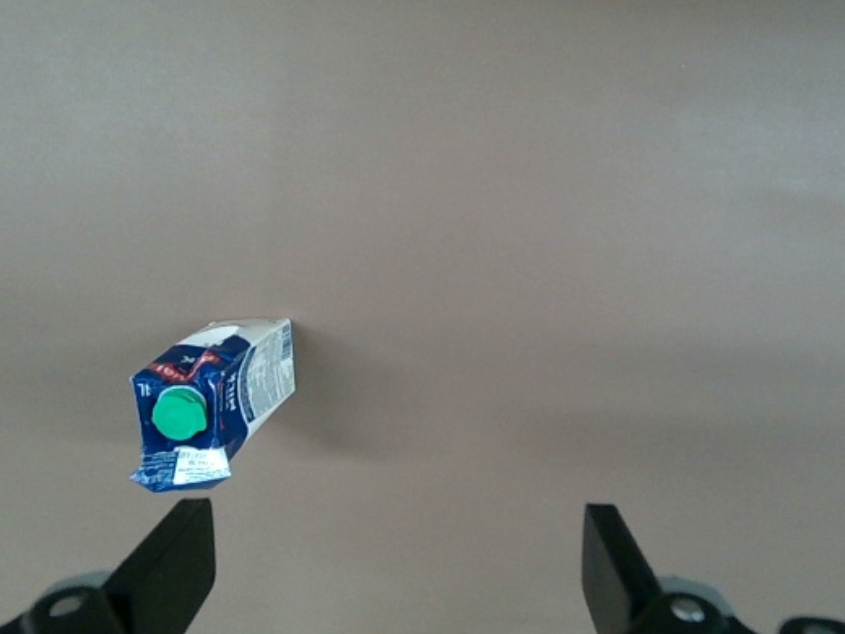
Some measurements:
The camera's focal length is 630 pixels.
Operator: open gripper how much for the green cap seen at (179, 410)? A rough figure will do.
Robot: 3 centimetres.
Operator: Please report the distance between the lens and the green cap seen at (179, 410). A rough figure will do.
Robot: 39 centimetres.
